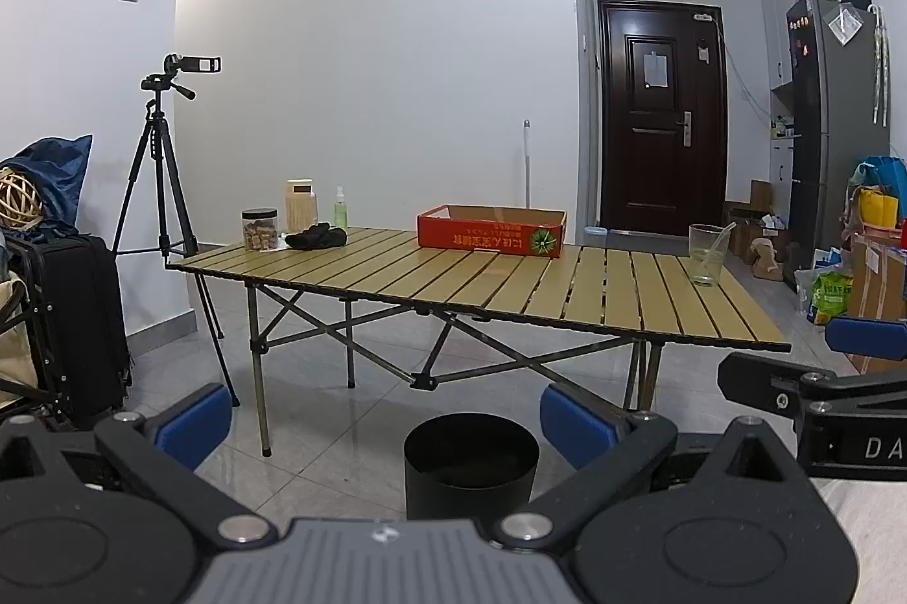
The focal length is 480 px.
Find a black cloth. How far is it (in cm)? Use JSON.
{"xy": [317, 238], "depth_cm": 114.1}
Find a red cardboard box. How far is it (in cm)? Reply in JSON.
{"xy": [492, 230], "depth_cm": 105.8}
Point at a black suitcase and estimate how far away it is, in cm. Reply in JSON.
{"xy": [74, 327], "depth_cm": 102.4}
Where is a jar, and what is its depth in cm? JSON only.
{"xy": [260, 230], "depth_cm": 114.1}
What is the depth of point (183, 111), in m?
3.208
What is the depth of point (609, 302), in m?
0.719
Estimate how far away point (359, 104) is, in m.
2.540
